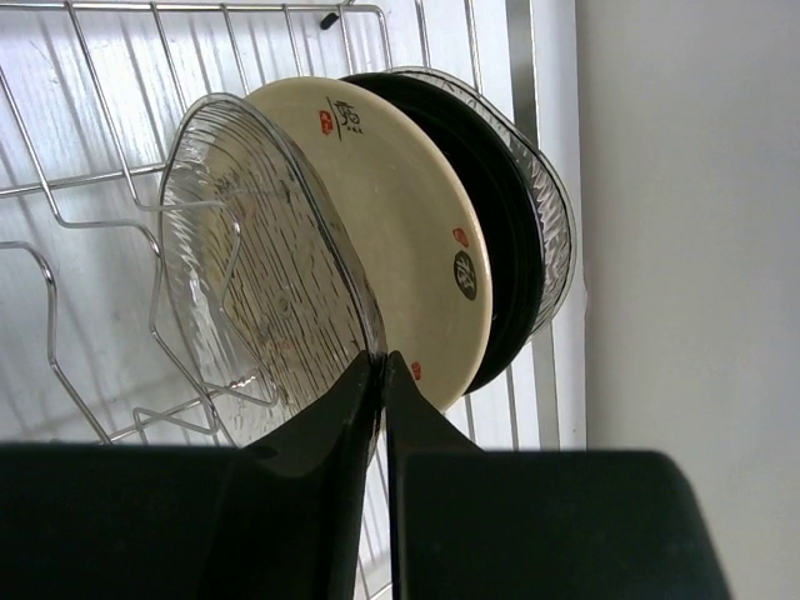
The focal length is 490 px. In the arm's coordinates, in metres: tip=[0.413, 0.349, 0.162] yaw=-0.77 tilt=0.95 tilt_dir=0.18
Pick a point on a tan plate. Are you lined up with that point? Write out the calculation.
Tan plate: pixel (400, 213)
Going straight down, the gripper lands at: (334, 345)
Error right in the image ≈ 0.030 m
Error up in the image ≈ 0.046 m
Image right, in the arm's axes = (cos(yaw), sin(yaw)) = (cos(-0.77), sin(-0.77)) = (0.718, -0.696)
Image up, in the arm's axes = (-sin(yaw), cos(yaw)) = (0.696, 0.718)
Move = error right × image right + error up × image up = 0.030 × (0.718, -0.696) + 0.046 × (0.696, 0.718) = (0.054, 0.012) m
New position = tip + move = (0.413, 0.349) + (0.054, 0.012) = (0.467, 0.361) m
Distance to move = √(0.054² + 0.012²) = 0.055 m
Lined up (within 0.02 m)? 0.055 ≥ 0.02, so no
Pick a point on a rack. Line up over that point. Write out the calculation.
Rack: pixel (523, 50)
Going straight down, the gripper lands at: (334, 345)
Error right in the image ≈ 0.103 m
Error up in the image ≈ 0.119 m
Image right, in the arm's axes = (cos(yaw), sin(yaw)) = (cos(-0.77), sin(-0.77)) = (0.718, -0.696)
Image up, in the arm's axes = (-sin(yaw), cos(yaw)) = (0.696, 0.718)
Move = error right × image right + error up × image up = 0.103 × (0.718, -0.696) + 0.119 × (0.696, 0.718) = (0.157, 0.014) m
New position = tip + move = (0.413, 0.349) + (0.157, 0.014) = (0.570, 0.363) m
Distance to move = √(0.157² + 0.014²) = 0.158 m
Lined up already (within 0.02 m)? 0.158 ≥ 0.02, so no
